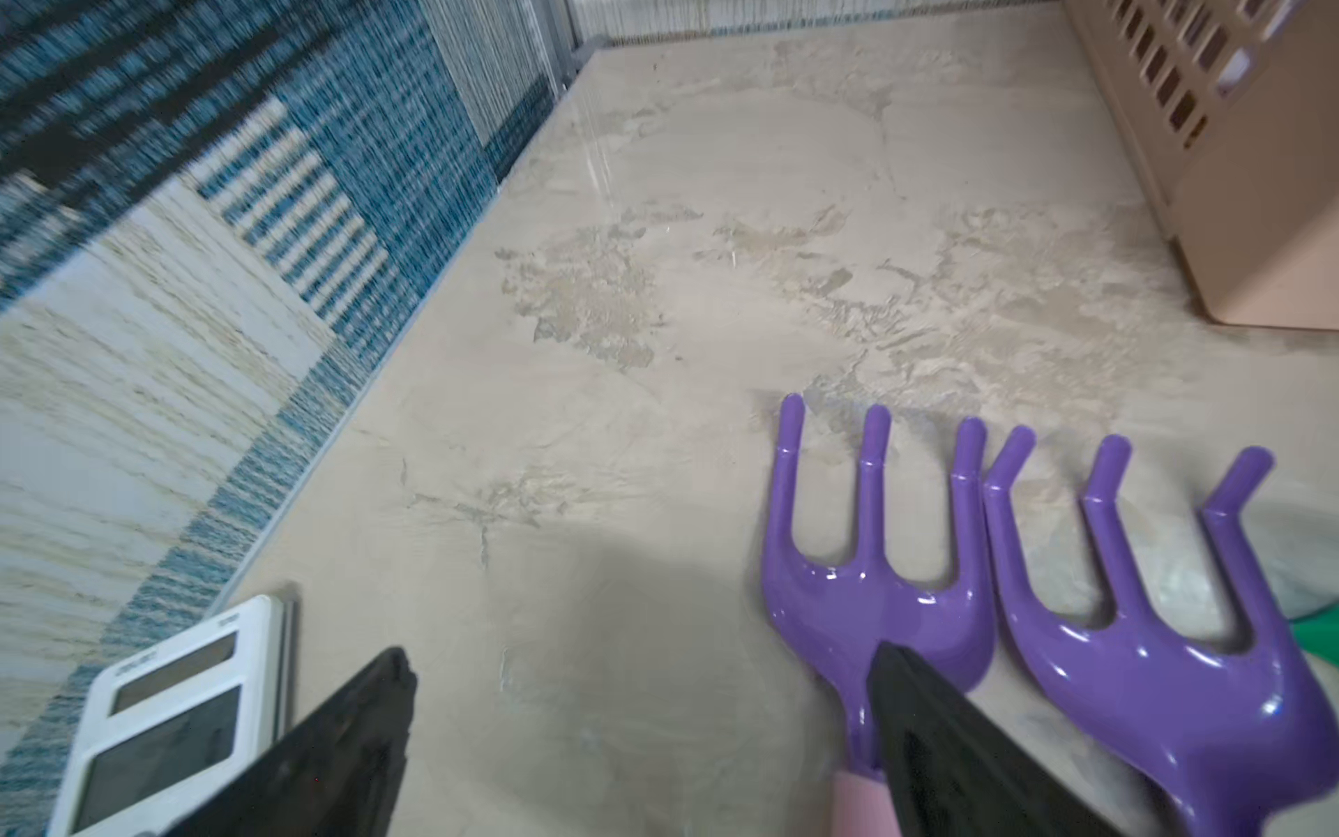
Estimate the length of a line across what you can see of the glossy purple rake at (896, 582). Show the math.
Physical size ~ 7.5 cm
Edges: (762, 591), (992, 577)
Size in the image = sqrt((992 - 762)**2 + (591 - 577)**2) = 230 px
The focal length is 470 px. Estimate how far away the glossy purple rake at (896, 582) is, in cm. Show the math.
Distance from the camera = focal length * physical size / size in the image = 470 * 7.5 / 230 = 15.3 cm
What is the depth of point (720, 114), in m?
0.364
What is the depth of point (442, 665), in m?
0.179
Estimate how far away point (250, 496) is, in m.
0.280
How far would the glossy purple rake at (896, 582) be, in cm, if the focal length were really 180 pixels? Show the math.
Distance from the camera = focal length * physical size / size in the image = 180 * 7.5 / 230 = 5.9 cm
